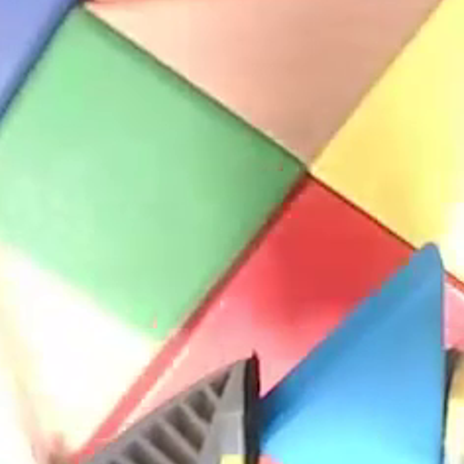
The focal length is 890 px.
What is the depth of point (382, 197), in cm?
13.1
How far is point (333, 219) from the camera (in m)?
0.132
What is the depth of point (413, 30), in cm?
12.1
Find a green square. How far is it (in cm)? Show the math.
Position in the image: (124, 181)
Endpoints: (9, 107), (234, 257)
Span in pixels = sqrt((234 - 9)**2 + (257 - 107)**2) = 270 px
Real span ~ 3.8 cm
Depth = focal length * real span / span in pixels = 890 * 3.8 / 270 = 12.5 cm
